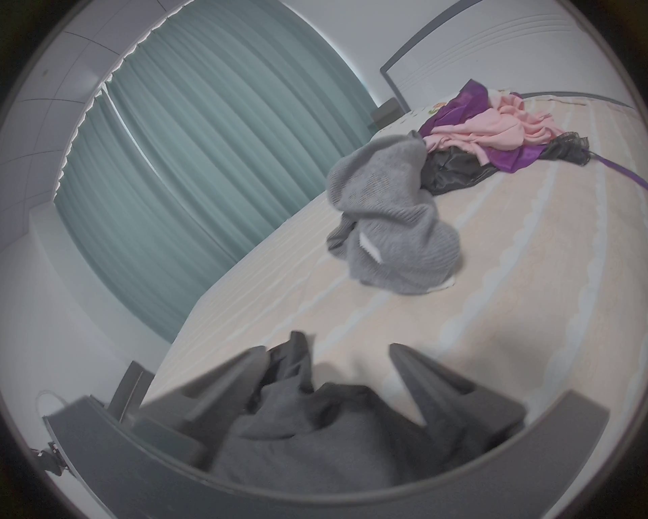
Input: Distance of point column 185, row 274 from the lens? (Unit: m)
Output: Its depth is about 1.38 m.
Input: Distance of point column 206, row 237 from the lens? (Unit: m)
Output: Its depth is about 1.29 m.
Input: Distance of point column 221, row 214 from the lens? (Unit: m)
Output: Its depth is about 1.23 m.
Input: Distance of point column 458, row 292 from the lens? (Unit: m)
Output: Its depth is about 0.12 m.
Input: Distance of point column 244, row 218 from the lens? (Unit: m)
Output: Its depth is about 1.28 m.
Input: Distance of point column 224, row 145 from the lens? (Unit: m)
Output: Its depth is about 1.04 m.
